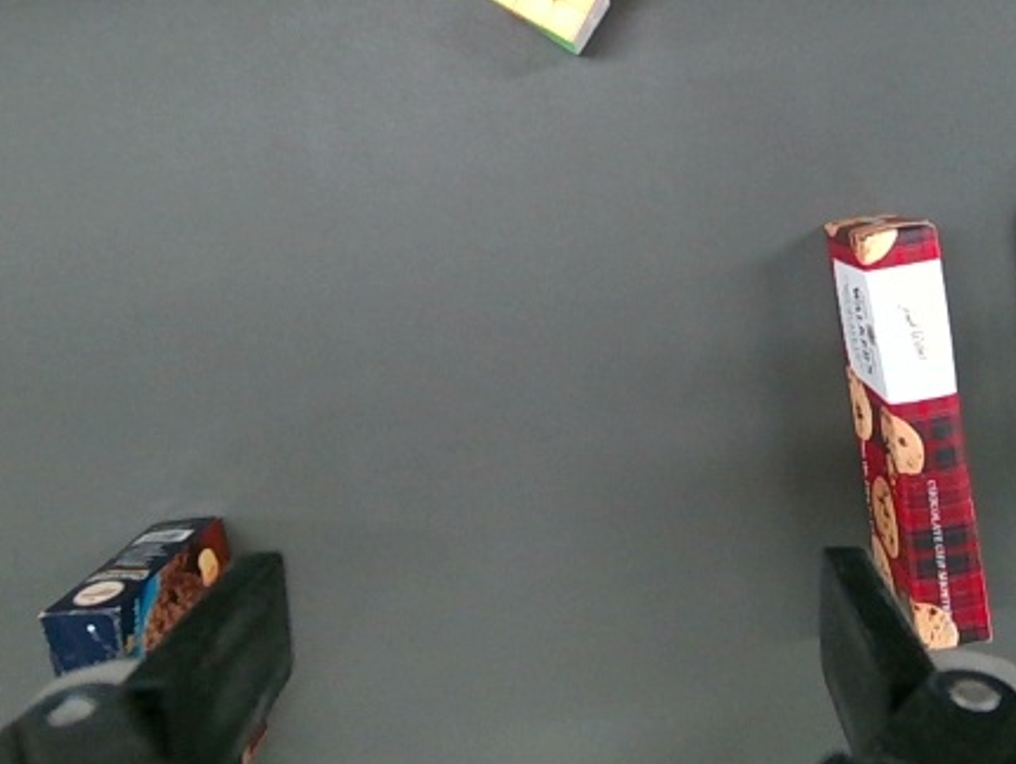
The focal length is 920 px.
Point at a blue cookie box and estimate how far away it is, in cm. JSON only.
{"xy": [133, 597], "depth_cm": 50.2}
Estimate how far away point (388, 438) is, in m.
0.587
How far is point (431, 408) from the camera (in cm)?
58.4
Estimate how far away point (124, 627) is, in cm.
49.0
